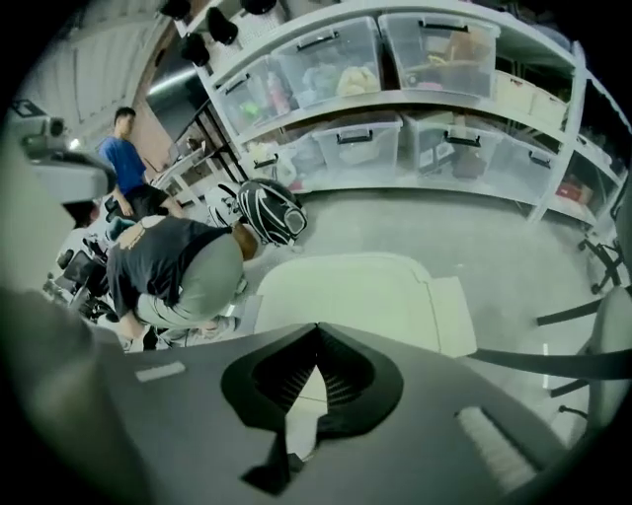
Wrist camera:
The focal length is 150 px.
Please tell me the depth of the spot at (276, 236) as seen from the camera. [inches] Round it. Answer: 32 inches
Distance of the spot at (255, 120) from the lens? [inches] Round it. Answer: 25 inches
What's the z-distance of the spot at (307, 254) from the camera? [inches] Round it. Answer: 32 inches
Please tell me the depth of the spot at (329, 251) as seen from the camera. [inches] Round it. Answer: 30 inches
Hey, which is nearer the camera, the spot at (267, 148) or the spot at (396, 194)? Answer: the spot at (267, 148)
I need to know if the spot at (340, 225) is closer than 70 inches to the camera. (Y/N) Answer: Y
